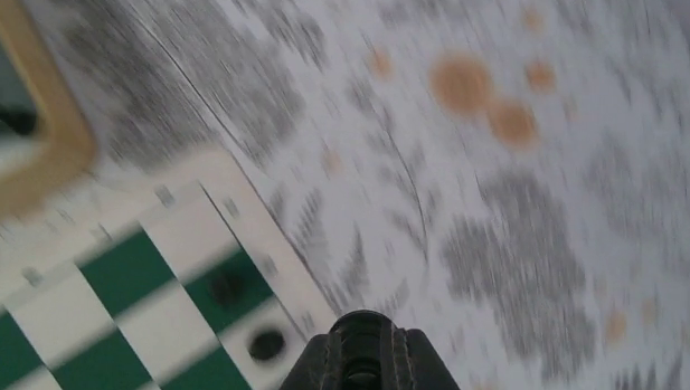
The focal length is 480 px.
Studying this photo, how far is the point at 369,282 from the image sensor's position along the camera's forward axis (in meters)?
0.271

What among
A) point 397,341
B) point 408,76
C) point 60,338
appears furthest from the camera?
point 408,76

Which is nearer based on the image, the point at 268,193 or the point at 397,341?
the point at 397,341

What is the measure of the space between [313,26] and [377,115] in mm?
65

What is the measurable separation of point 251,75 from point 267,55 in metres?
0.015

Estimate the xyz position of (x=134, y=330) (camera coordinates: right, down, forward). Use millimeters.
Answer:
(-108, 69, 249)

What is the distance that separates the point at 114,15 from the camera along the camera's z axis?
0.265 meters

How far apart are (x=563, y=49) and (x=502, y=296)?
16.4 centimetres

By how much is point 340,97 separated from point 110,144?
0.419ft

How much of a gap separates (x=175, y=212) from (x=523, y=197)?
20.3 cm

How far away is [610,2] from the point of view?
314 millimetres

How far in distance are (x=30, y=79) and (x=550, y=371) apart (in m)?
0.307

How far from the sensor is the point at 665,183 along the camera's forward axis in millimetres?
306

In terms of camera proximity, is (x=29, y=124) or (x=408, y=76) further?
(x=408, y=76)

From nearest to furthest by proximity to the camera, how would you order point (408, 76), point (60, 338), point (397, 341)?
point (397, 341), point (60, 338), point (408, 76)

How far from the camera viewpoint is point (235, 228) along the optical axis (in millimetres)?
262

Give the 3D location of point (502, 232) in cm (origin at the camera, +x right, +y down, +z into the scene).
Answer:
(9.5, 2.3, 28.6)

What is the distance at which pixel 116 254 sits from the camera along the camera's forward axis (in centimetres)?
25.2

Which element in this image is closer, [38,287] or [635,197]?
[38,287]

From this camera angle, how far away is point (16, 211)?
0.247 meters

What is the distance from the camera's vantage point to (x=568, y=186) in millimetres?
296

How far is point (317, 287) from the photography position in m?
0.265

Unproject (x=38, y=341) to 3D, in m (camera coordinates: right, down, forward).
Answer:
(-0.152, 0.073, 0.242)
